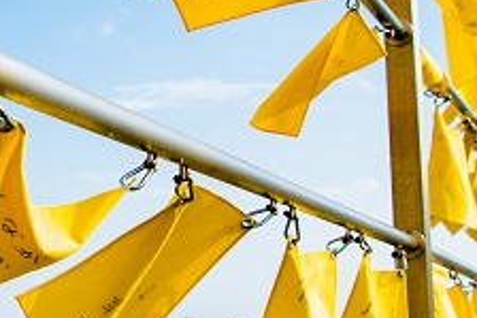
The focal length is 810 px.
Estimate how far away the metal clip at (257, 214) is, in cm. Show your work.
Edges: (242, 226), (277, 206)
True size ≈ 8.4 cm
Size in the image = √((277 - 242)² + (226 - 206)²) = 40 px
Depth = focal length · true size / size in the image = 810 · 8.4 / 40 = 170.1 cm
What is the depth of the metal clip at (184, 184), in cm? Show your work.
Edges: (183, 164), (185, 204)
True size ≈ 7.5 cm
Size in the image = √((185 - 183)² + (204 - 164)²) = 40 px
Depth = focal length · true size / size in the image = 810 · 7.5 / 40 = 151.9 cm
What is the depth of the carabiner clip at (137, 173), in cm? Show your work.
Edges: (122, 188), (157, 157)
True size ≈ 7.9 cm
Size in the image = √((157 - 122)² + (188 - 157)²) = 47 px
Depth = focal length · true size / size in the image = 810 · 7.9 / 47 = 136.1 cm
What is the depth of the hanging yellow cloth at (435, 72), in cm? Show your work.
Edges: (419, 54), (449, 88)
True size ≈ 16.6 cm
Size in the image = √((449 - 419)² + (88 - 54)²) = 45 px
Depth = focal length · true size / size in the image = 810 · 16.6 / 45 = 298.8 cm
